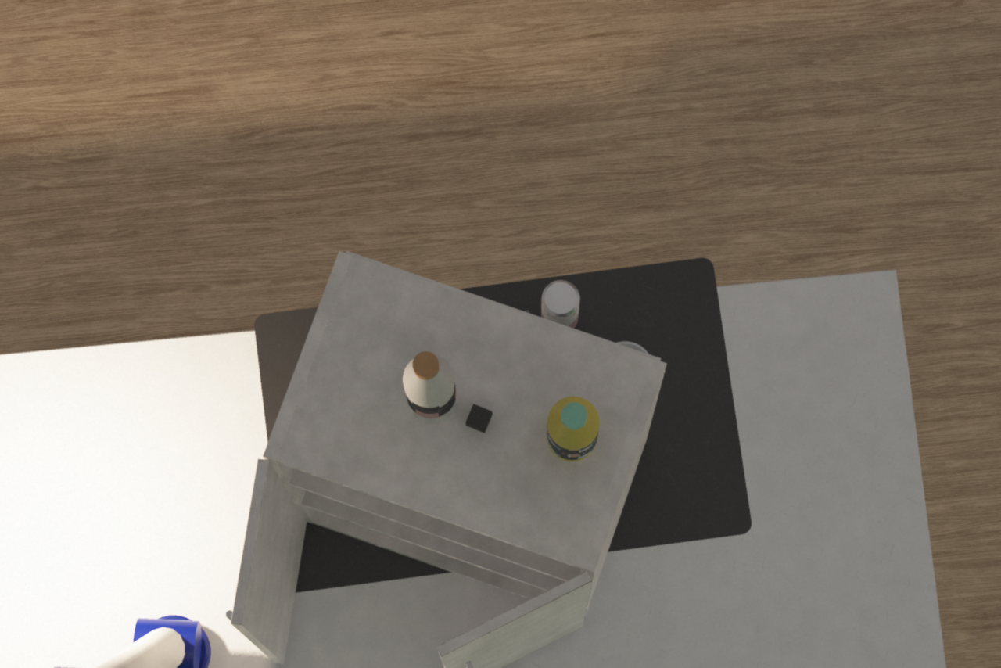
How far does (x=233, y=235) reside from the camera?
15.260 feet

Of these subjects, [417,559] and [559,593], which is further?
[417,559]

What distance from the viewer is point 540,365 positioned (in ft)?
11.09

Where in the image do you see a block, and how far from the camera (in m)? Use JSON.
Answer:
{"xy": [478, 418], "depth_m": 3.341}

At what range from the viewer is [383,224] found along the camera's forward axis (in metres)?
4.65

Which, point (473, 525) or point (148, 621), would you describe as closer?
point (473, 525)

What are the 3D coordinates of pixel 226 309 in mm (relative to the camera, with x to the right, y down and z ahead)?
(-457, -41, 4627)

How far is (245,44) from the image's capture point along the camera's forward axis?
4717mm

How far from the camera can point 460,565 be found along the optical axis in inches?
153.70

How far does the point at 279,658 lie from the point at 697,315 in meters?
0.77

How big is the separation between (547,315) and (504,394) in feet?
1.73

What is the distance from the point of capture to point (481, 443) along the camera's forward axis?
336.1 centimetres

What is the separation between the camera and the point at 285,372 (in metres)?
3.98

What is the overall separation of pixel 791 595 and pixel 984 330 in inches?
34.84

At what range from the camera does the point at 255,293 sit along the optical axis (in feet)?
15.20

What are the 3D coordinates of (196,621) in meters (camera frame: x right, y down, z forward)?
(-0.418, 0.395, 3.812)

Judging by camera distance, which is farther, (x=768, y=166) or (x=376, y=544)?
(x=768, y=166)

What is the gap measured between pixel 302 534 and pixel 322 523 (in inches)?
1.49

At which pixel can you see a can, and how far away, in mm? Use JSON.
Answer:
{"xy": [561, 303], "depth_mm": 3857}
